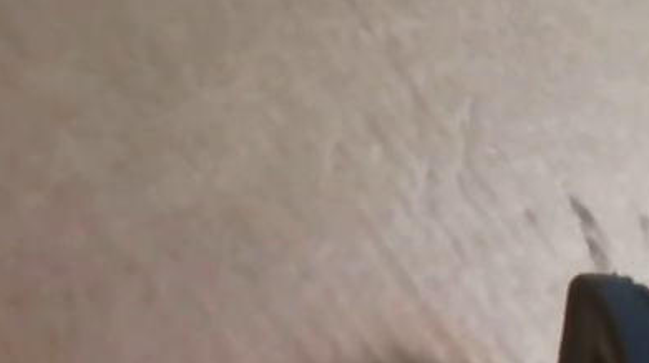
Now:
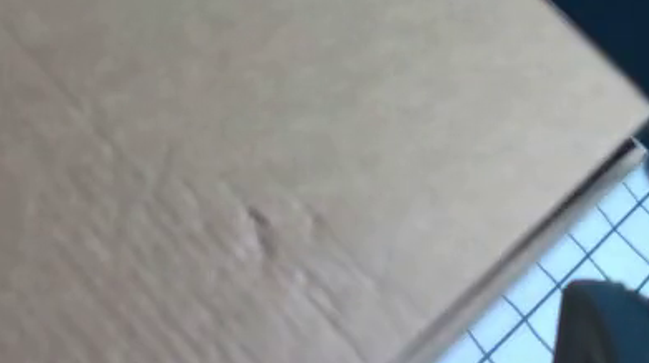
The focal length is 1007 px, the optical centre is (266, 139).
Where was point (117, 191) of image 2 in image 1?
[423, 153]
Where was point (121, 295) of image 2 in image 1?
[442, 301]
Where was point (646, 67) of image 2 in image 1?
out of view
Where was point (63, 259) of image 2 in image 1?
[370, 240]
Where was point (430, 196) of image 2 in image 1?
out of view
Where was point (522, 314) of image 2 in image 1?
hidden
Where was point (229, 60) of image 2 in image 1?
out of view
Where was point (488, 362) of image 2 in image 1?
out of view
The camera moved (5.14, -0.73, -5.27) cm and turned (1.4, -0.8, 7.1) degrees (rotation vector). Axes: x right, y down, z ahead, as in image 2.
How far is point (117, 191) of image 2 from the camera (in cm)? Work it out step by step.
Match in image 1: (423, 153)
Lens distortion: small
Without the rotation = (423, 153) rotated by (-1.4, 0.8, -7.1) degrees = (440, 157)
Disparity in x = 440 - 117 = 323 px
Pixels from centre = 440 - 266 = 174 px
Depth = (focal length * move right - pixels from centre * move ahead) / disparity = (1007 * 5.14 - 174 * (-5.27)) / 323 = (5175.98 - (-916.98)) / 323 = 6092.96 / 323 = 18.9 cm
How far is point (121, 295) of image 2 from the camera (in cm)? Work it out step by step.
Match in image 1: (442, 301)
Lens distortion: small
Without the rotation = (442, 301) rotated by (-1.4, 0.8, -7.1) degrees = (478, 303)
Disparity in x = 478 - 121 = 357 px
Pixels from centre = 478 - 266 = 212 px
Depth = (focal length * move right - pixels from centre * move ahead) / disparity = (1007 * 5.14 - 212 * (-5.27)) / 357 = (5175.98 - (-1117.24)) / 357 = 6293.22 / 357 = 17.6 cm
